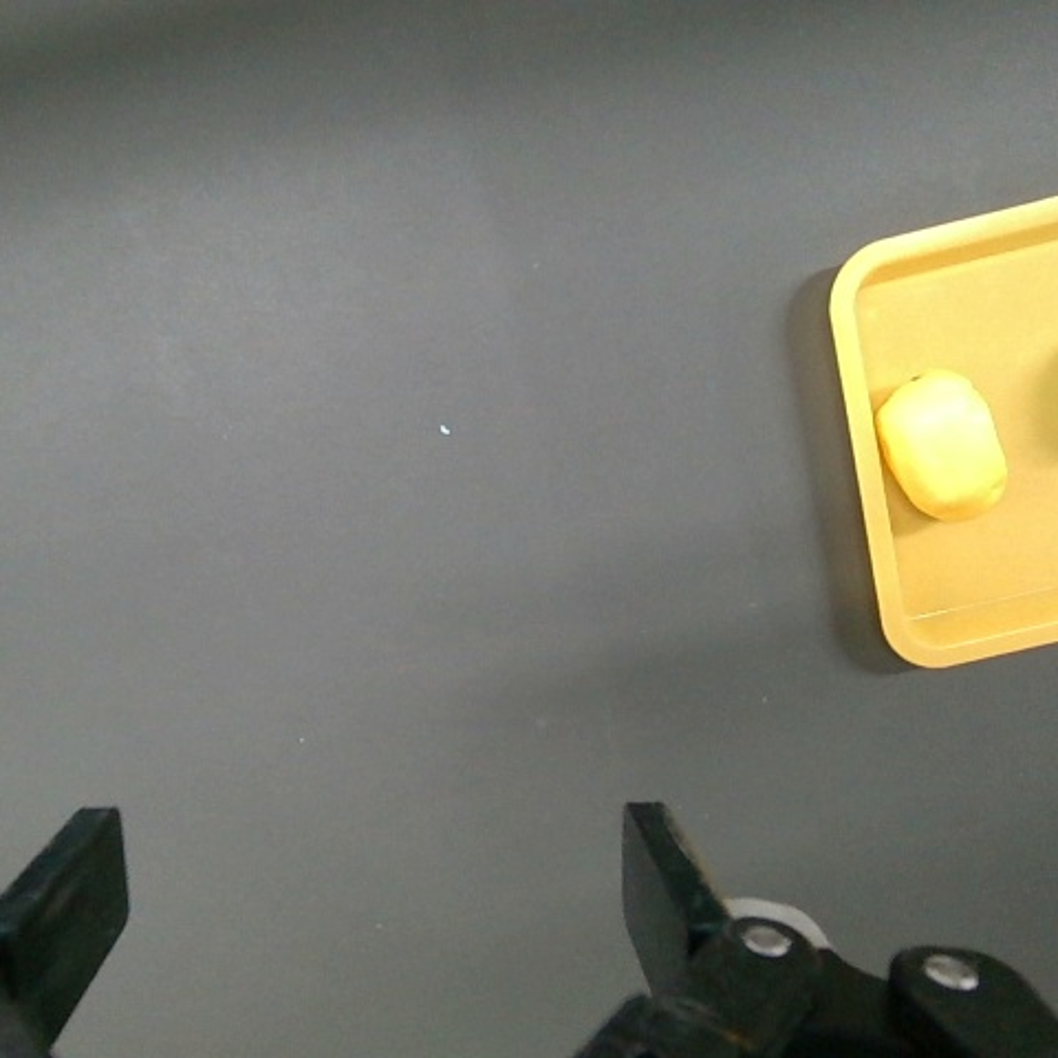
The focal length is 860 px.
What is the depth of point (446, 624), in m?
0.556
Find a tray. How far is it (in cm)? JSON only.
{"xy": [1003, 296], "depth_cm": 51.7}
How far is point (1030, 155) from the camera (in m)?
0.509
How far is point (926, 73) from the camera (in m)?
0.503
